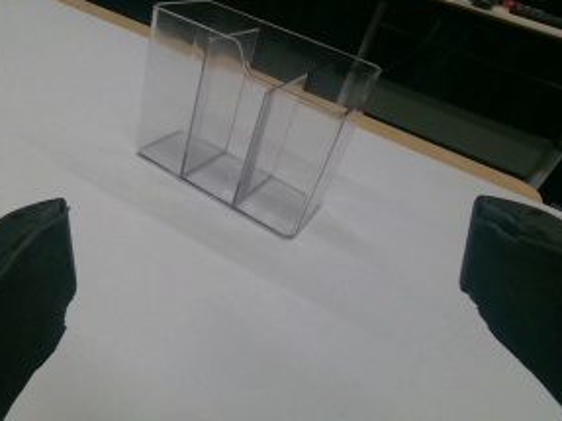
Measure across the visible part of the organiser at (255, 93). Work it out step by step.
Actual size ≈ 11.5 cm
Edge pixels: (201, 188), (274, 26)
Size in pixels = √((274 - 201)² + (188 - 26)²) = 178 px
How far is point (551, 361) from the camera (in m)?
0.07
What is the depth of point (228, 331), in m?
0.20
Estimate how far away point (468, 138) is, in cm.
163.0
